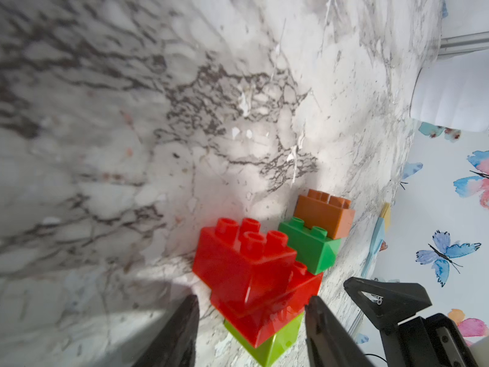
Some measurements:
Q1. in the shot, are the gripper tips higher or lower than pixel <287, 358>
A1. In the shot, the gripper tips appear higher than pixel <287, 358>.

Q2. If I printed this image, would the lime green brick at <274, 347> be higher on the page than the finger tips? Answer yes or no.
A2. No.

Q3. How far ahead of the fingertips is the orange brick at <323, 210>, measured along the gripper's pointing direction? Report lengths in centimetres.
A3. 5.1 cm or so.

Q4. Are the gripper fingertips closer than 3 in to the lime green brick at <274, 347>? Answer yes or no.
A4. yes

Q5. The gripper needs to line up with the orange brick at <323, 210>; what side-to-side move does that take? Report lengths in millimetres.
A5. Close to 47 mm right.

